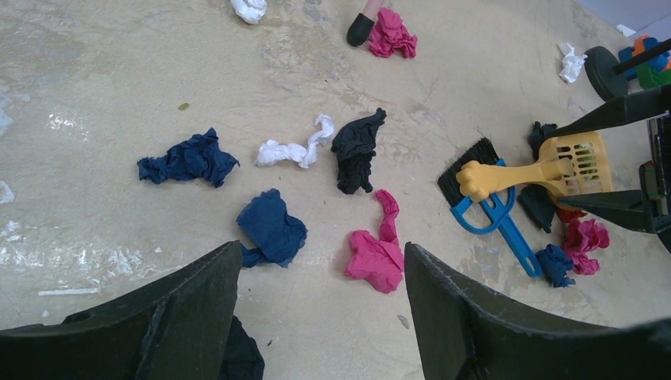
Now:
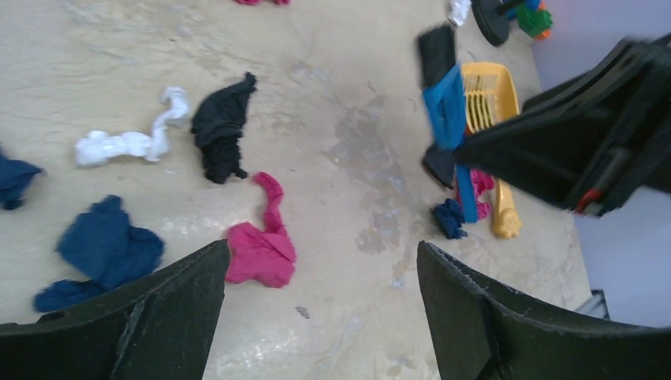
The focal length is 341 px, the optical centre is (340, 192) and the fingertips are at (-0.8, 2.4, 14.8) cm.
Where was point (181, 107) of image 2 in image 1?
[329, 129]
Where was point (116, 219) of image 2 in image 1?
[278, 205]
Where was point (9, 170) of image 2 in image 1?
[223, 158]
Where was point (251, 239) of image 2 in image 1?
[369, 243]
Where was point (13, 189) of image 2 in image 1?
[223, 172]
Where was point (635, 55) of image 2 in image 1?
out of view
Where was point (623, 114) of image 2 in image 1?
out of view
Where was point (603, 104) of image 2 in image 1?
out of view
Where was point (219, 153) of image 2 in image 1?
[355, 167]
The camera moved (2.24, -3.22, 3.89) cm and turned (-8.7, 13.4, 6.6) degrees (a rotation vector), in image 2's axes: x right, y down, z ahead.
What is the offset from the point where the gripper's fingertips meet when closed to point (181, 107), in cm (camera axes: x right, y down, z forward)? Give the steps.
Same point in image 1: (329, 129)
Lens distortion: small
Corrected for the turn = (329, 129) rotated by (8.7, -13.4, -6.6) degrees = (234, 76)
Parallax in x = 234 - 181 = 53 px
Pixels from centre = 234 - 340 = -106 px
Depth = (focal length * move right - pixels from centre * move ahead) / parallax = (341 * 2.24 - (-106) * 3.89) / 53 = (763.84 - (-412.34)) / 53 = 1176.18 / 53 = 22.2 cm
Right of the camera = (x - centre x) * depth / focal length = (181 - 340) * 22.2 / 341 = -10.4 cm
Down from the camera = (y - centre y) * depth / focal length = (107 - 192) * 22.2 / 341 = -5.5 cm
Offset = (right, down, depth) - fingertips = (-10.4, -5.5, 22.2) - (-0.8, 2.4, 14.8) = (-9.6, -7.9, 7.4) cm
Between the fingers? no
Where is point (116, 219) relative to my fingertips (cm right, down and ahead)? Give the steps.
Same point in image 1: (278, 205)
Lens distortion: small
Corrected for the turn = (278, 205) rotated by (8.7, -13.4, -6.6) degrees = (189, 164)
Parallax in x = 189 - 116 = 73 px
Pixels from centre = 189 - 340 = -151 px
Depth = (focal length * move right - pixels from centre * move ahead) / parallax = (341 * 2.24 - (-151) * 3.89) / 73 = (763.84 - (-587.39)) / 73 = 1351.23 / 73 = 18.5 cm
Right of the camera: about -12.3 cm
Down from the camera: about 1.5 cm
Offset = (right, down, depth) - fingertips = (-12.3, 1.5, 18.5) - (-0.8, 2.4, 14.8) = (-11.5, -0.9, 3.7) cm
Between the fingers? no
